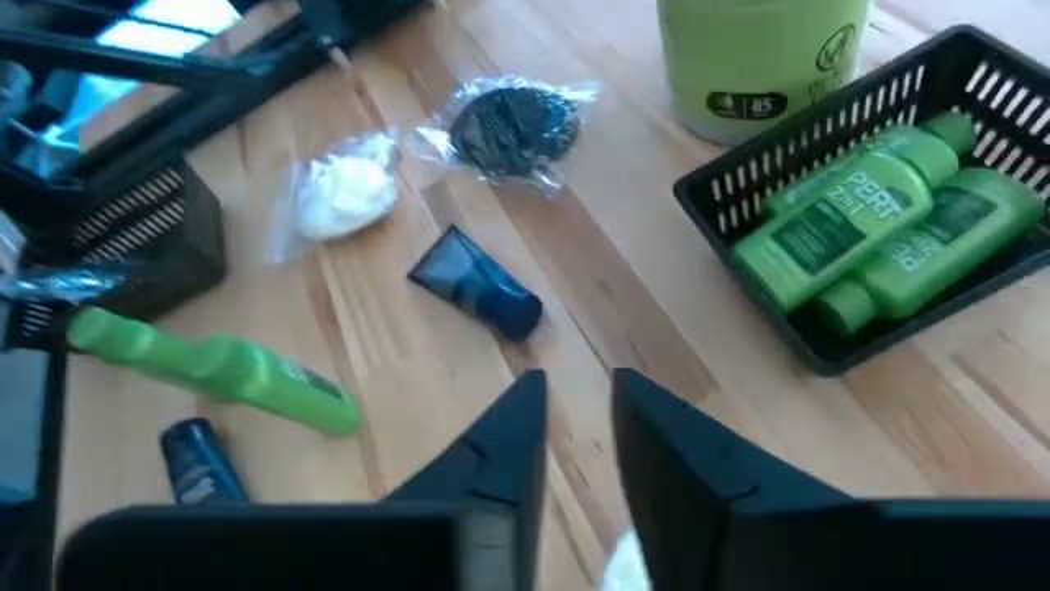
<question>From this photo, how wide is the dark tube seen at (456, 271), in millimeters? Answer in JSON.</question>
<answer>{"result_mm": 32}</answer>
